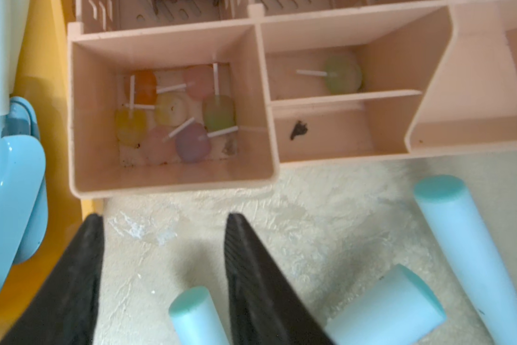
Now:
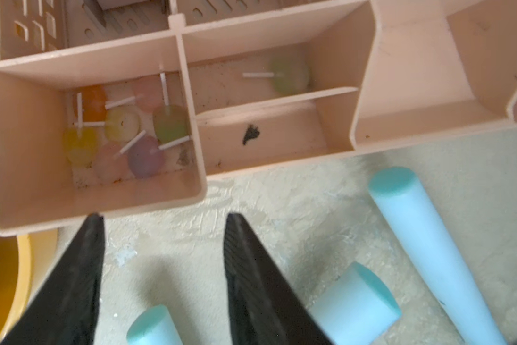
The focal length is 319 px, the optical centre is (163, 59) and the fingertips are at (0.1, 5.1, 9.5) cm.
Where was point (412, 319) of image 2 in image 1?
[447, 326]
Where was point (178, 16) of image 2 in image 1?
[257, 6]
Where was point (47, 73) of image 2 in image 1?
[116, 52]
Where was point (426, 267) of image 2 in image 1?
[468, 276]
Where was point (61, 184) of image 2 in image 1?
[111, 160]
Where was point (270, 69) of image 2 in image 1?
[323, 68]
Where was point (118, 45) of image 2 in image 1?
[192, 29]
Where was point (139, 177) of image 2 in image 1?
[185, 161]
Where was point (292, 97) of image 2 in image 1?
[348, 96]
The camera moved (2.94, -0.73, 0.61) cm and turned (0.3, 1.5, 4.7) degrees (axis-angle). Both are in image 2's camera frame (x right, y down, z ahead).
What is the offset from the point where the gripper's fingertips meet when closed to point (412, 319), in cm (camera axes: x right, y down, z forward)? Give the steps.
Same point in image 1: (447, 326)
Lens distortion: small
Corrected for the turn = (447, 326) rotated by (-0.3, -1.5, -4.7) degrees = (454, 299)
Disparity in x = 454 - 412 = 42 px
Pixels from centre = 454 - 163 = 291 px
Depth = (focal length * move right - pixels from centre * move ahead) / disparity = (319 * 2.94 - 291 * 0.61) / 42 = (937.86 - 177.51) / 42 = 760.35 / 42 = 18.1 cm
Right of the camera ≈ 14.2 cm
Down from the camera ≈ 13.8 cm
Offset = (right, down, depth) - fingertips = (14.2, 13.8, 18.1) - (0.1, 5.1, 9.5) = (14.1, 8.7, 8.6) cm
Between the fingers? no
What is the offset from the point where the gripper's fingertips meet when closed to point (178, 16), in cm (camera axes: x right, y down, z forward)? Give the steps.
Same point in image 1: (257, 6)
Lens distortion: small
Corrected for the turn = (257, 6) rotated by (-0.3, -1.5, -4.7) degrees = (243, 1)
Disparity in x = 243 - 178 = 65 px
Pixels from centre = 243 - 163 = 80 px
Depth = (focal length * move right - pixels from centre * move ahead) / disparity = (319 * 2.94 - 80 * 0.61) / 65 = (937.86 - 48.8) / 65 = 889.06 / 65 = 13.7 cm
Right of the camera ≈ 0.7 cm
Down from the camera ≈ -1.7 cm
Offset = (right, down, depth) - fingertips = (0.7, -1.7, 13.7) - (0.1, 5.1, 9.5) = (0.6, -6.8, 4.2) cm
Between the fingers? no
